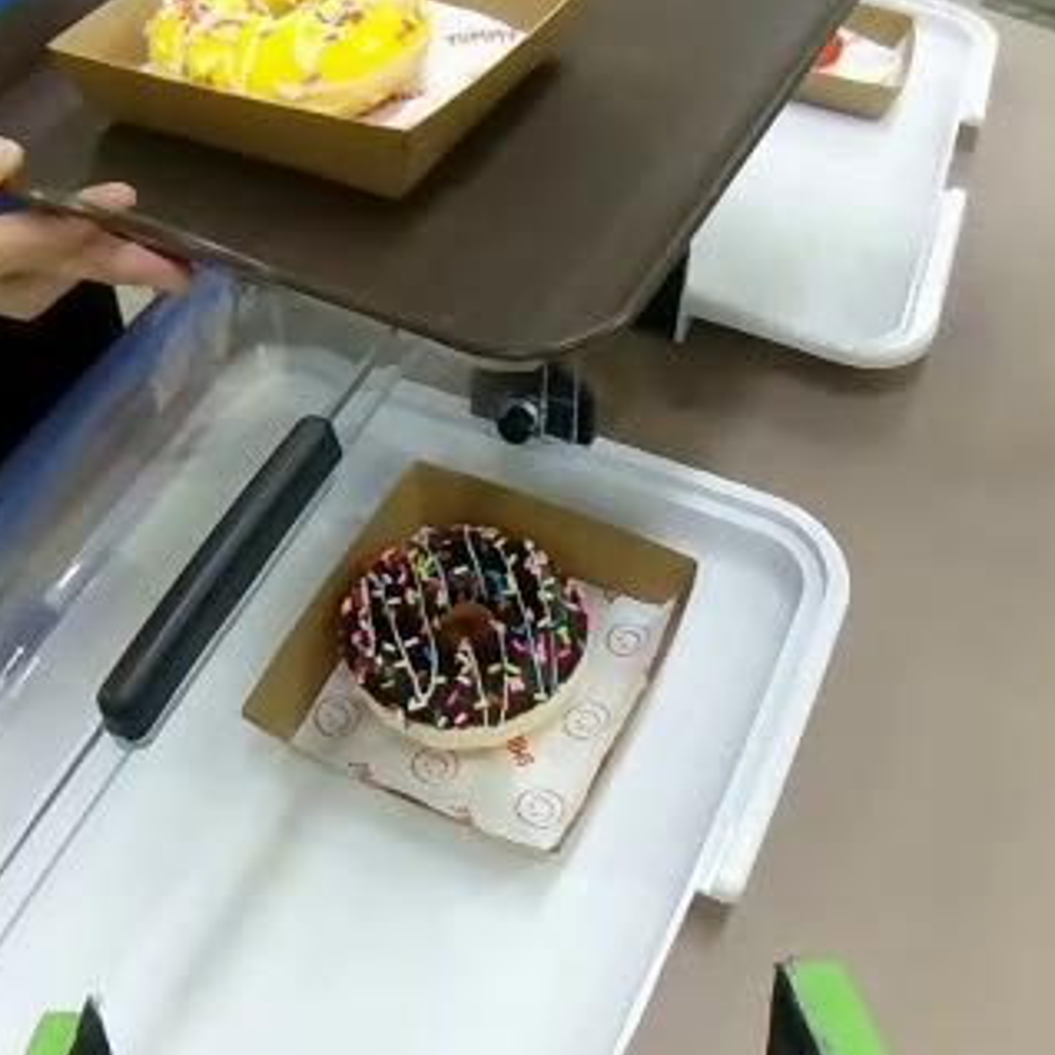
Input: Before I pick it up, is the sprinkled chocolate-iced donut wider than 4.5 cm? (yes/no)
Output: Yes
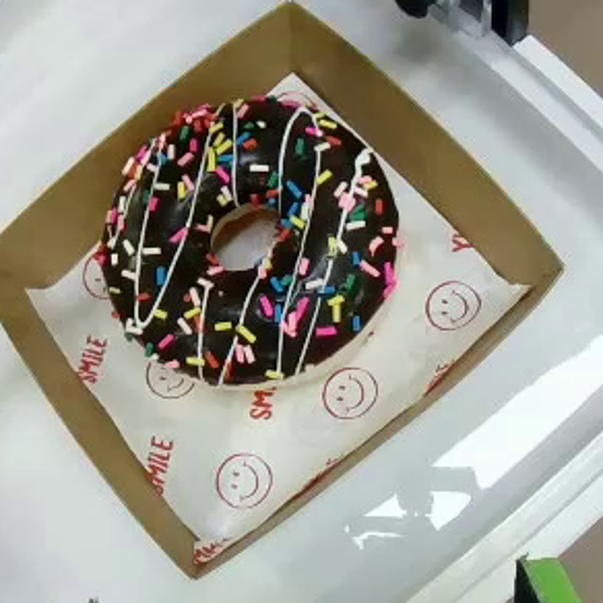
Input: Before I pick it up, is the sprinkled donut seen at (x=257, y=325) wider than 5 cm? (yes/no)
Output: Yes
